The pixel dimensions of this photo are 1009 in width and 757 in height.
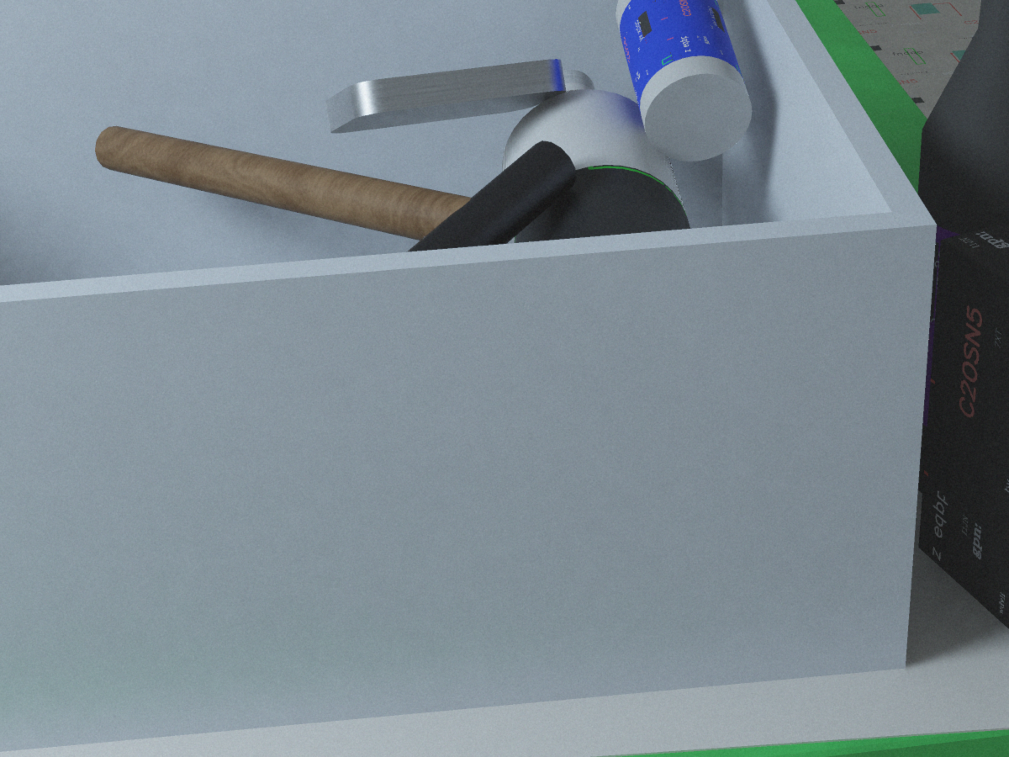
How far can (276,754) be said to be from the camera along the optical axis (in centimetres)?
81.4

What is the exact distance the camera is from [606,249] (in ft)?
2.38

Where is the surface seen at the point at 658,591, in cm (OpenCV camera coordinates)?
(6.6, 9.1, 80.8)

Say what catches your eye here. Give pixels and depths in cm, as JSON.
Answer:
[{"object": "tray", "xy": [444, 95], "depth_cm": 93.7}]

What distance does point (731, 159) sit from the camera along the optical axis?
1.10m

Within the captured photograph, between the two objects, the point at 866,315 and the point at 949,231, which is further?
the point at 949,231

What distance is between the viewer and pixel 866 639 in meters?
0.83

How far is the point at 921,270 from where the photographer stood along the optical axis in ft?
2.42

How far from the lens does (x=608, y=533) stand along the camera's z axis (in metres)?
0.79

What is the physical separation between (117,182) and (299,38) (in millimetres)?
141

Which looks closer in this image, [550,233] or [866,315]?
[866,315]

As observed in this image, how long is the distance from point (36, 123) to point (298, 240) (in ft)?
0.55

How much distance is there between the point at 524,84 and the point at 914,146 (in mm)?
465

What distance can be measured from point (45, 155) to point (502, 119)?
267 mm

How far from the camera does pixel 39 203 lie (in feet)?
3.65

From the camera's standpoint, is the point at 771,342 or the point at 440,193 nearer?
the point at 771,342

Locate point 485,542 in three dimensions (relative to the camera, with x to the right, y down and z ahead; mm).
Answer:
(-8, 68, 788)

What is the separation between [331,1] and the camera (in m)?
1.06
